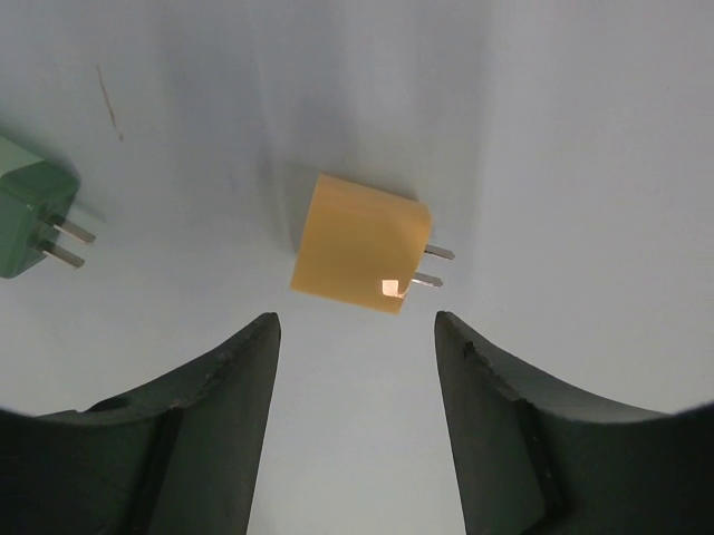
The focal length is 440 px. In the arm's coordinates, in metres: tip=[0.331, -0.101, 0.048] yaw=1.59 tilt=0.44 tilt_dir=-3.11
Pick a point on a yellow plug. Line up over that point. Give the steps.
Yellow plug: at (365, 234)
Going straight down, the gripper lands at: (356, 301)
Gap right in the picture ≈ 0.004 m
Gap up in the picture ≈ 0.027 m
Picture right, in the arm's axes = (cos(yaw), sin(yaw)) = (cos(1.59), sin(1.59)) = (-0.019, 1.000)
Picture up, in the arm's axes = (-sin(yaw), cos(yaw)) = (-1.000, -0.019)
Move = gap right * picture right + gap up * picture up = 0.004 * (-0.019, 1.000) + 0.027 * (-1.000, -0.019) = (-0.027, 0.003) m
New position = tip + move = (0.331, -0.101) + (-0.027, 0.003) = (0.304, -0.098) m
Length of the move = sqrt((-0.027)^2 + 0.003^2) = 0.027 m
Lined up already (within 0.02 m)? 0.027 >= 0.02, so no
